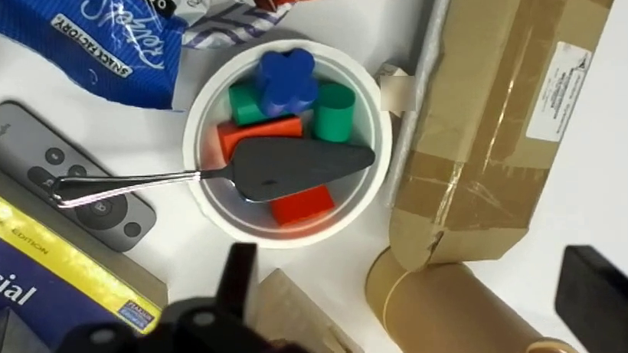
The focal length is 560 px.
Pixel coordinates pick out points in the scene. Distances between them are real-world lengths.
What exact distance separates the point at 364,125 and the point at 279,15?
0.099 metres

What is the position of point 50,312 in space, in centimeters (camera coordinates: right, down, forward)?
(-19.6, 10.1, 40.7)

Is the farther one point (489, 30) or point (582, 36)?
point (582, 36)

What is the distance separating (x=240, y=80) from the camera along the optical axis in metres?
0.417

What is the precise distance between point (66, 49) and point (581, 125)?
0.459m

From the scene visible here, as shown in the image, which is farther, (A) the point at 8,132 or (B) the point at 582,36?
(B) the point at 582,36

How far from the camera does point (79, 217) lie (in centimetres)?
42.5

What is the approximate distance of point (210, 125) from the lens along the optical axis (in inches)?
16.74

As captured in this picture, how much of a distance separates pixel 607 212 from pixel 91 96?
0.513 meters

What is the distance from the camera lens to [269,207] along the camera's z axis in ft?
1.466

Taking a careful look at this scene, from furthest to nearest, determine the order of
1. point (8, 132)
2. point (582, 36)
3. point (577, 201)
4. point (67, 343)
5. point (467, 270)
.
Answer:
point (577, 201)
point (467, 270)
point (582, 36)
point (8, 132)
point (67, 343)

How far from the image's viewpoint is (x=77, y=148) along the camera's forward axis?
16.37 inches

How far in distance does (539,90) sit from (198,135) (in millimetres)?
260

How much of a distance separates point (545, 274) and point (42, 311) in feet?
1.590

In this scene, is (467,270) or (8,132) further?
(467,270)

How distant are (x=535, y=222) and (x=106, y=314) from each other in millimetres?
413

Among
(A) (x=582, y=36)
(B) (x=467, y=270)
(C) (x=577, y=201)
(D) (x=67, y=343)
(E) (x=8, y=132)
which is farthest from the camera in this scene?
(C) (x=577, y=201)

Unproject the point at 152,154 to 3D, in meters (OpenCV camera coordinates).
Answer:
(-0.126, -0.017, 0.433)

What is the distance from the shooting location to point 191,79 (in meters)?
0.421

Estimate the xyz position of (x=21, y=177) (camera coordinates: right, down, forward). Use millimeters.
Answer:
(-214, 1, 406)

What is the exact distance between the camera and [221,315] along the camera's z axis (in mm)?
115

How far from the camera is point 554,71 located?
0.441 m

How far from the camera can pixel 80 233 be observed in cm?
42.2
